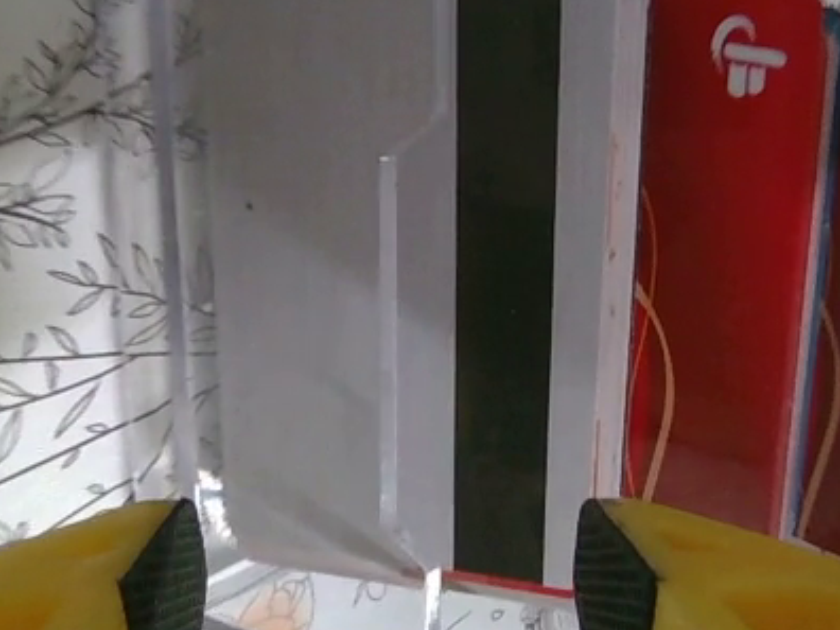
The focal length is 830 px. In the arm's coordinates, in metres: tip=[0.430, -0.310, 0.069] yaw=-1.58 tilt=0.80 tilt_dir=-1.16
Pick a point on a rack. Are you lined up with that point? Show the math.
Rack: pixel (304, 255)
Going straight down, the gripper lands at: (175, 423)
Gap right in the image ≈ 0.011 m
Gap up in the image ≈ 0.027 m
Image right, in the arm's axes = (cos(yaw), sin(yaw)) = (cos(-1.58), sin(-1.58)) = (-0.009, -1.000)
Image up, in the arm's axes = (-sin(yaw), cos(yaw)) = (1.000, -0.009)
Move = gap right × image right + gap up × image up = 0.011 × (-0.009, -1.000) + 0.027 × (1.000, -0.009) = (0.027, -0.011) m
Goal = tip + move = (0.430, -0.310) + (0.027, -0.011) = (0.457, -0.321) m
Distance to move = √(0.027² + (-0.011)²) = 0.029 m
Lined up (within 0.02 m)? 0.029 ≥ 0.02, so no
